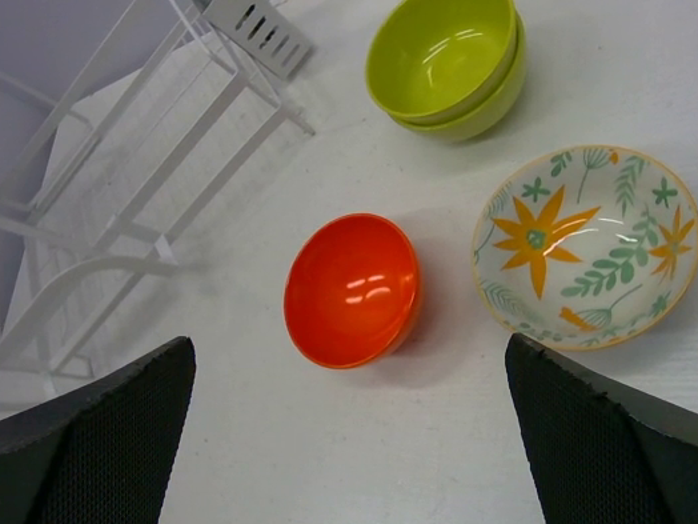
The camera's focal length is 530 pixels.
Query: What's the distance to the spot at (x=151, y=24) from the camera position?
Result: About 720 mm.
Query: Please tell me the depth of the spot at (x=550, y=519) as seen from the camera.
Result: About 114 mm.
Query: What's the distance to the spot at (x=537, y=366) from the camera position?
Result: About 122 mm.
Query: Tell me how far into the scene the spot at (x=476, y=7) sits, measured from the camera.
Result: About 380 mm.
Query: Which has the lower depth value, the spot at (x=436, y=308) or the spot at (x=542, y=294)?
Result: The spot at (x=542, y=294).
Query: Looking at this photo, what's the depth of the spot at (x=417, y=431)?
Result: About 365 mm.
